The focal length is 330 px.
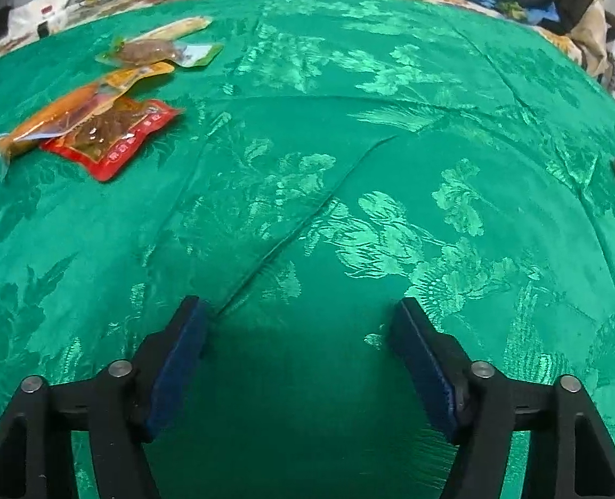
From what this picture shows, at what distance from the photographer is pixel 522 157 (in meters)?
0.18

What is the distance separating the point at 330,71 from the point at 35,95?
0.32 metres

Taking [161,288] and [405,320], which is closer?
[405,320]

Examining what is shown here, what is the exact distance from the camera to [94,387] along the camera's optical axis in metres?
0.06

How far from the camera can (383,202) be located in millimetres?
155

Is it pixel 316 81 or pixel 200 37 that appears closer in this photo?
pixel 316 81

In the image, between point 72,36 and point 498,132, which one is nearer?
point 498,132

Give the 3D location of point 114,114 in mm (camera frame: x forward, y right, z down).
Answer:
(185, -133, -91)

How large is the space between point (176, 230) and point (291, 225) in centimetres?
5.3

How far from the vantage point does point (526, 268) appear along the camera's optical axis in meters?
0.13

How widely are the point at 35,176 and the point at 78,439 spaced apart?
17.7 cm

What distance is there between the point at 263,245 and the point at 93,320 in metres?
0.08

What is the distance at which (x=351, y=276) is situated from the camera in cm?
13.3

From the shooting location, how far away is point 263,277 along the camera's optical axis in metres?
0.13

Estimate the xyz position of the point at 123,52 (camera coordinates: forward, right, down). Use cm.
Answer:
(23.2, -17.2, -18.1)

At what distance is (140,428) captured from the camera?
0.198 feet

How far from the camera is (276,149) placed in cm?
17.5

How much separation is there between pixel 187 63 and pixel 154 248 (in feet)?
0.63

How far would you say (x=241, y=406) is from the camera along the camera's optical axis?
0.10m

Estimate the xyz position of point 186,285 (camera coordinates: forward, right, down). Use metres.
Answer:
(0.129, -0.050, 0.016)

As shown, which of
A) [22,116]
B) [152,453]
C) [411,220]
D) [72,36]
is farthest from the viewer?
[72,36]

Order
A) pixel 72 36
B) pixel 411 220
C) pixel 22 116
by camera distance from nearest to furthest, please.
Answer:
1. pixel 411 220
2. pixel 22 116
3. pixel 72 36

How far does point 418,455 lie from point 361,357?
4.3 cm
